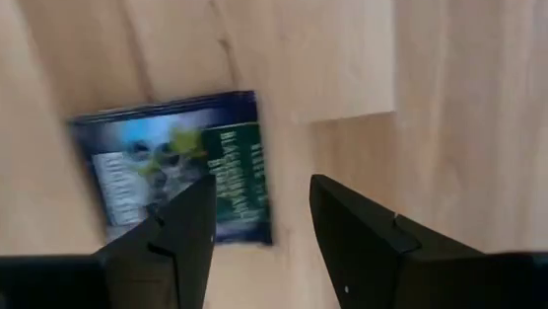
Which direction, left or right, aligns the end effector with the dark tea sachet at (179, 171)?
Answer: Should be left.
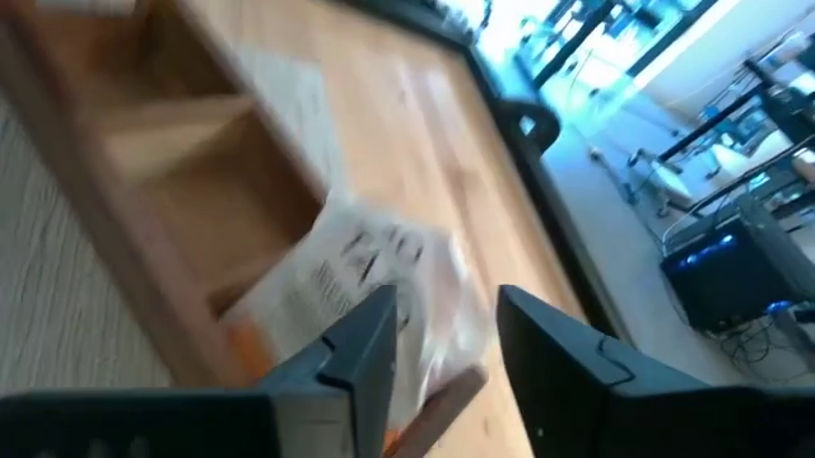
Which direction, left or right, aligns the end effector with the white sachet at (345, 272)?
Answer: Should be left.
